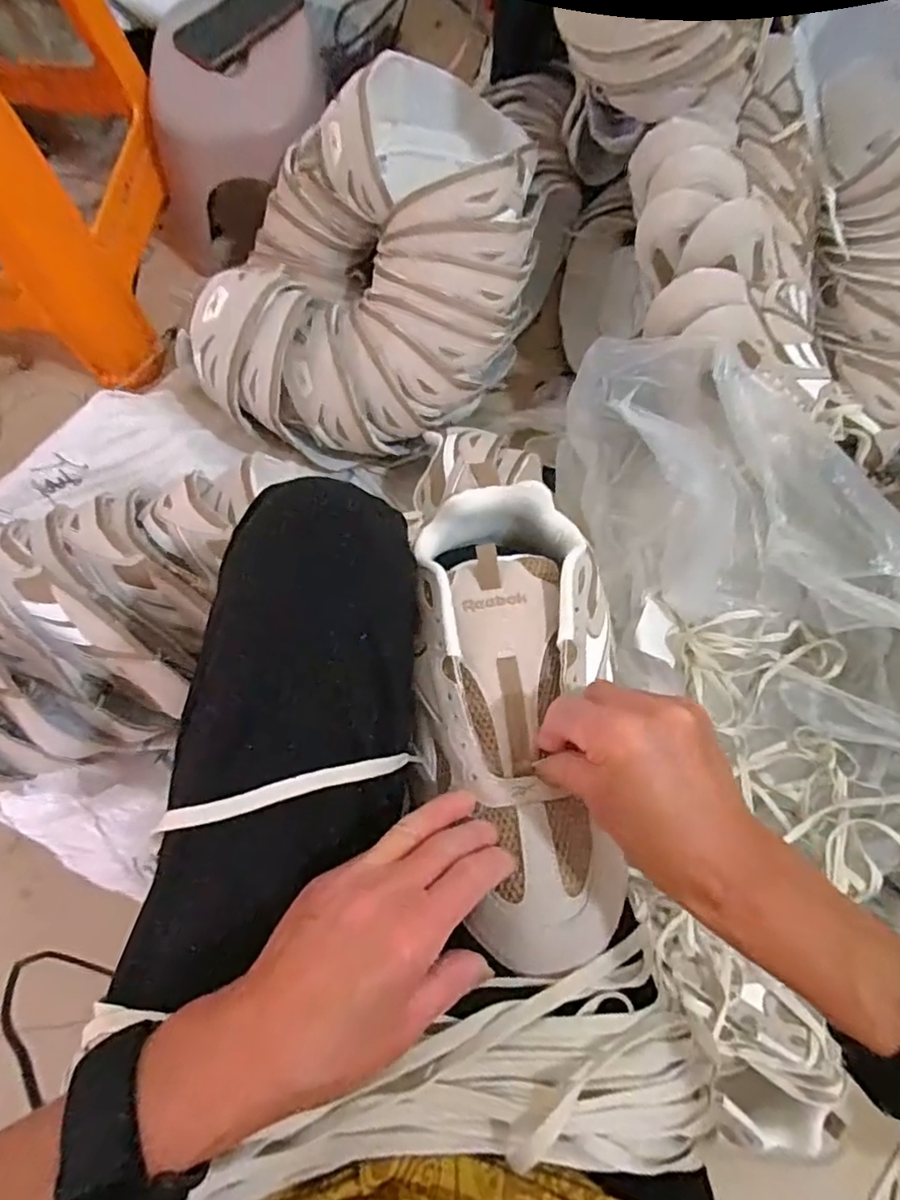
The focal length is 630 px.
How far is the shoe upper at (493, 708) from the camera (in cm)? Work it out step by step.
Endpoints: (500, 486), (534, 978)
Actual size ≈ 26.7 cm
Apparent size = √((534 - 500)² + (978 - 486)²) = 493 px
Distance from the camera = focal length · actual size / apparent size = 630 · 26.7 / 493 = 34.1 cm
